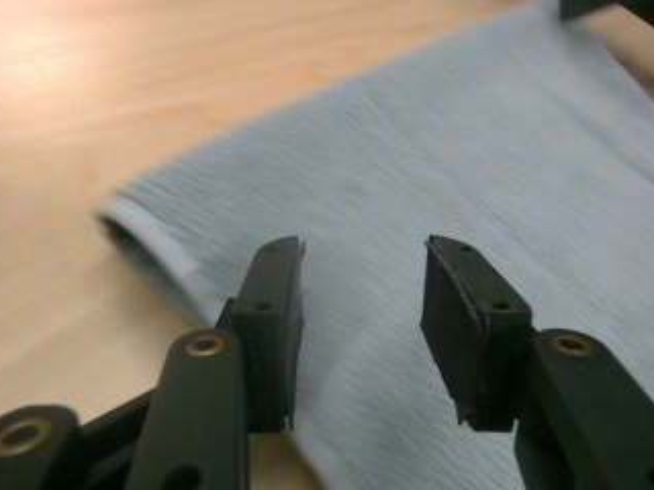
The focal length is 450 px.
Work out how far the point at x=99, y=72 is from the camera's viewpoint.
177 mm.
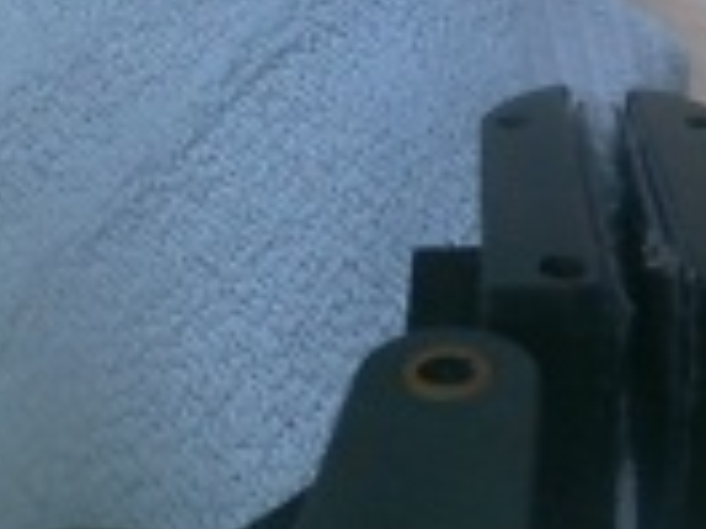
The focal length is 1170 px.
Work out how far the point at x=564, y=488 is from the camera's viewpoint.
80 mm.
